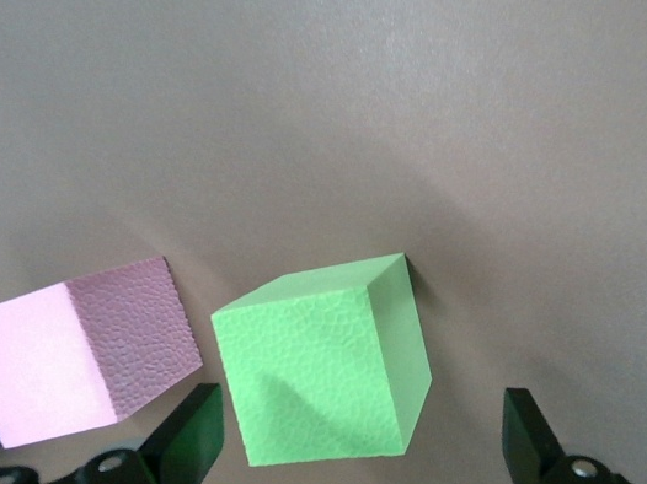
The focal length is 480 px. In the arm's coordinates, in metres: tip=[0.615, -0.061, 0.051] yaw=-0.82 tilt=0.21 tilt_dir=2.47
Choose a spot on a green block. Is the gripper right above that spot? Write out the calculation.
Green block: pixel (322, 361)
Spot straight below the gripper: (363, 411)
Gap right in the picture ≈ -0.013 m
Gap up in the picture ≈ 0.019 m
Picture right, in the arm's axes = (cos(yaw), sin(yaw)) = (cos(-0.82), sin(-0.82)) = (0.682, -0.731)
Picture up, in the arm's axes = (-sin(yaw), cos(yaw)) = (0.731, 0.682)
Move = gap right × picture right + gap up × picture up = -0.013 × (0.682, -0.731) + 0.019 × (0.731, 0.682) = (0.005, 0.022) m
Goal = tip + move = (0.615, -0.061) + (0.005, 0.022) = (0.620, -0.039) m
Length of the move = √(0.005² + 0.022²) = 0.023 m
Lined up (within 0.02 m)? 0.023 ≥ 0.02, so no
